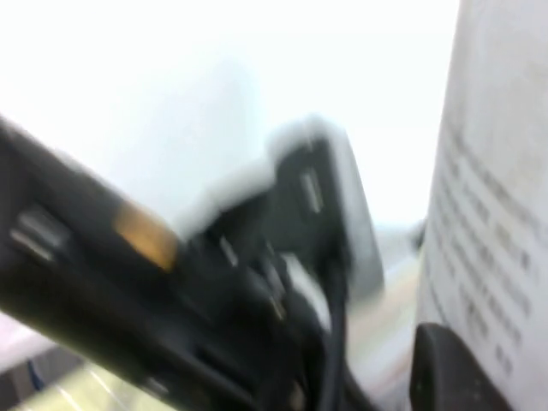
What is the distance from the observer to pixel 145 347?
16.6 cm

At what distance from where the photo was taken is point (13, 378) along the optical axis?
0.674 metres

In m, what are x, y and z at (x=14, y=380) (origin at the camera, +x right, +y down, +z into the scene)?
(-0.326, 0.218, 0.673)

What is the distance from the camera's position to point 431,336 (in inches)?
4.01

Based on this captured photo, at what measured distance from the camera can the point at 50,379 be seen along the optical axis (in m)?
0.656

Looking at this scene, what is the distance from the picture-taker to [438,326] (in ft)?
0.349

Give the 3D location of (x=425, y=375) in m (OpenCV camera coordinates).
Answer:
(0.031, 0.032, 0.101)

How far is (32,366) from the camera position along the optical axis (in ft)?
2.240

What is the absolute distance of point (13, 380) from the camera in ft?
2.205

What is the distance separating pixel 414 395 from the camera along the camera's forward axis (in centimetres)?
11.2

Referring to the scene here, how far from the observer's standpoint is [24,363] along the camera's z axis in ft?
2.235
